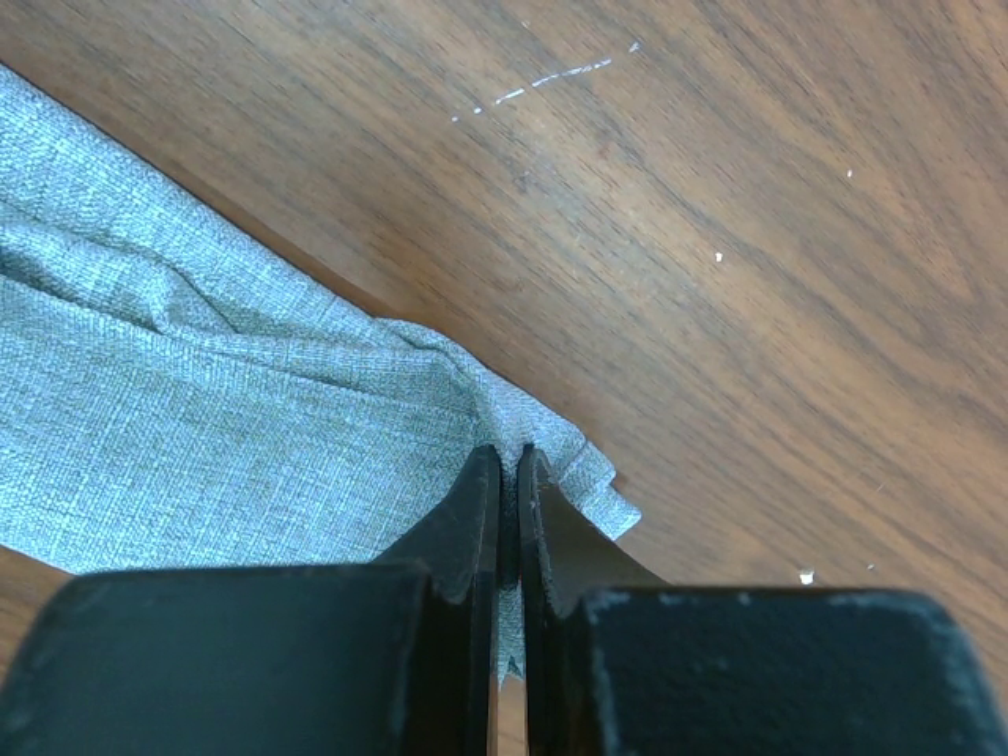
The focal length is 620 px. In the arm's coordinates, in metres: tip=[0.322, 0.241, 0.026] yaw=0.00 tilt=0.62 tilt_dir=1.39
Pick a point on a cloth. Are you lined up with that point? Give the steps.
Cloth: pixel (208, 413)
Spot straight below the gripper: (504, 442)
Offset right in the image ≈ -0.066 m
Offset up in the image ≈ 0.017 m
Image right, in the arm's axes = (cos(yaw), sin(yaw)) = (cos(0.00), sin(0.00)) = (1.000, 0.000)
Image up, in the arm's axes = (-sin(yaw), cos(yaw)) = (0.000, 1.000)
Move = offset right × image right + offset up × image up = -0.066 × (1.000, 0.000) + 0.017 × (0.000, 1.000) = (-0.066, 0.017) m
New position = tip + move = (0.322, 0.241) + (-0.066, 0.017) = (0.256, 0.258) m
Distance to move = √((-0.066)² + 0.017²) = 0.068 m
Lined up (within 0.02 m)? 0.068 ≥ 0.02, so no
